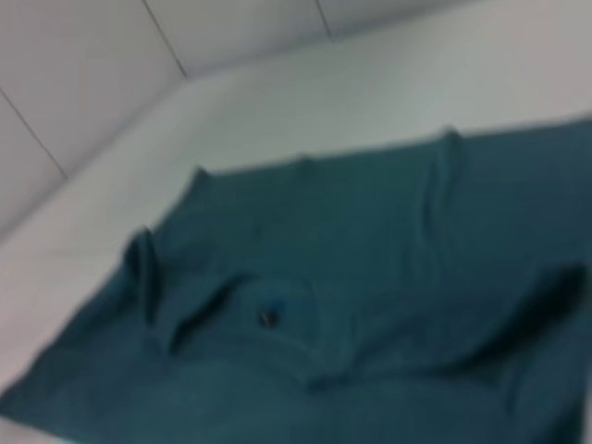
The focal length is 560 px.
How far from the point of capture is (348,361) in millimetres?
398

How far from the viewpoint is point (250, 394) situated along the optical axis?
0.414 meters

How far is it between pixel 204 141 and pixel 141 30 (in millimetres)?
442

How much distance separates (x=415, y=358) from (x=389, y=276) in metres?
0.092

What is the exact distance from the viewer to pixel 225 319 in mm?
499

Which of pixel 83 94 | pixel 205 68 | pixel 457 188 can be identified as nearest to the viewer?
pixel 457 188

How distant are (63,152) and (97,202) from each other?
0.767 feet

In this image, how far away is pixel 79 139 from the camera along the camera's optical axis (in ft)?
3.558

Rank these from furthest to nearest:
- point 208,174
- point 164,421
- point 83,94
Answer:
point 83,94 > point 208,174 > point 164,421

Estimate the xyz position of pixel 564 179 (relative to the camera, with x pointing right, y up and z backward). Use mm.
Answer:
(215, 36, -463)

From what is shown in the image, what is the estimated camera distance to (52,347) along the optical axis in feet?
1.913

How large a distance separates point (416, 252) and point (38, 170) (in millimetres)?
805

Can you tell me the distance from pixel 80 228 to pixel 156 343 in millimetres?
381

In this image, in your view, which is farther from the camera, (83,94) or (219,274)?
(83,94)

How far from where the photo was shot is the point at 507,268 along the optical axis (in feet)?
1.328

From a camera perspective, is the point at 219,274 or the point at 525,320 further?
the point at 219,274

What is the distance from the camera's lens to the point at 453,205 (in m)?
0.495

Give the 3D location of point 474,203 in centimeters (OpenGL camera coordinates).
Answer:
(15.0, 1.8, -48.6)

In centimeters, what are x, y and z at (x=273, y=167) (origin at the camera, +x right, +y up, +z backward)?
(-3.6, 7.2, -71.4)

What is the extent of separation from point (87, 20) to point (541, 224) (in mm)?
979

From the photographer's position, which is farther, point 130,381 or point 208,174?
point 208,174

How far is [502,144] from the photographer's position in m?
0.539

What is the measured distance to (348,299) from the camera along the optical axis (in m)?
0.451
